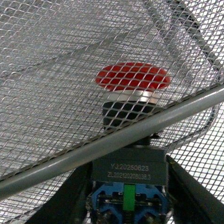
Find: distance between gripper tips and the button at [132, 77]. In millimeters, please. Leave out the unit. 42
